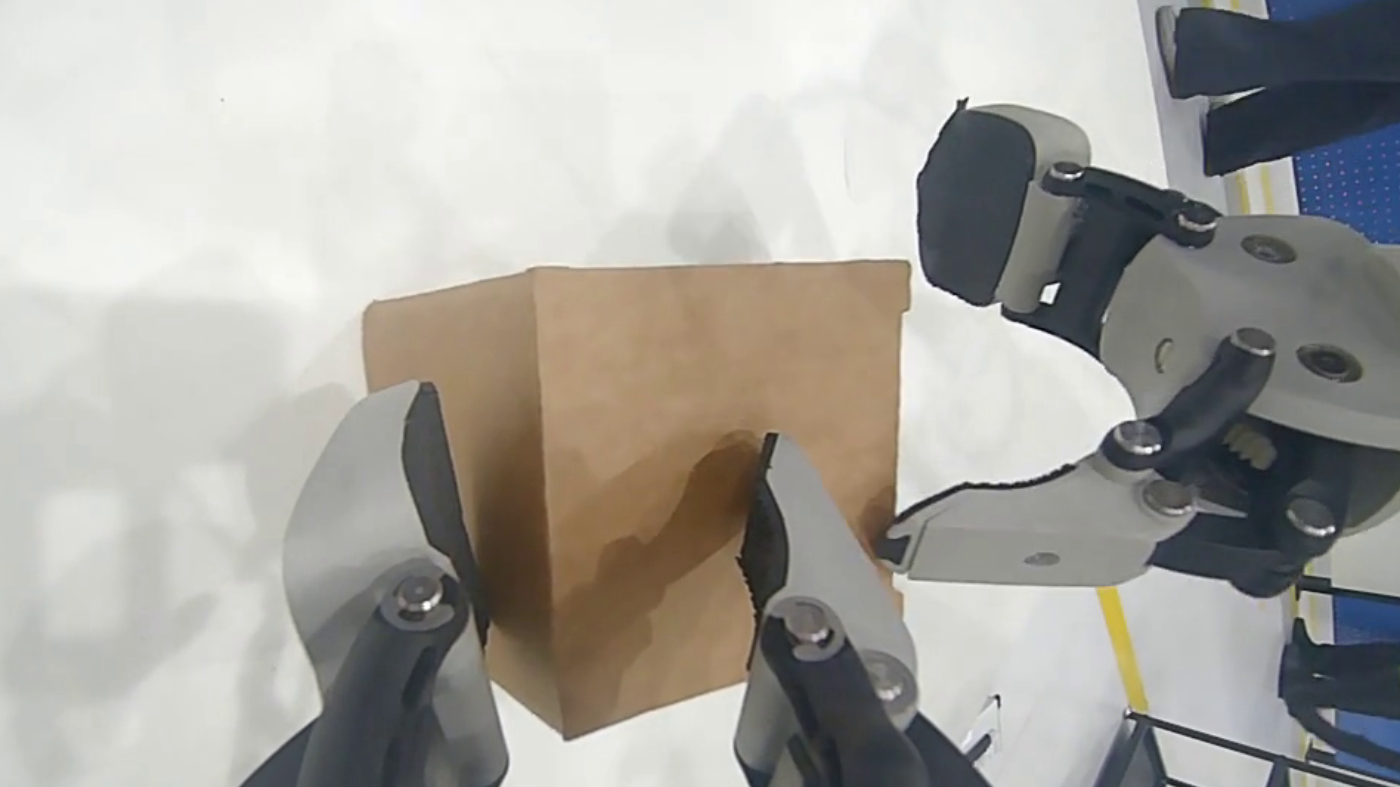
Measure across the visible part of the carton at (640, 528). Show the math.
True span ≈ 7.9 cm
Edges: (634, 268), (645, 714)
Span in the image = √((645 - 634)² + (714 - 268)²) = 446 px
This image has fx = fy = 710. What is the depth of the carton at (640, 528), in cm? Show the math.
Depth = focal length · true span / span in the image = 710 · 7.9 / 446 = 12.6 cm
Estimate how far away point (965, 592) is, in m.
0.367
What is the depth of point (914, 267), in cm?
30.7
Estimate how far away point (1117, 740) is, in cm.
202.8
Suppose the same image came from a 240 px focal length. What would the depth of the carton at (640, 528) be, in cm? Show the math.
Depth = focal length · true span / span in the image = 240 · 7.9 / 446 = 4.3 cm
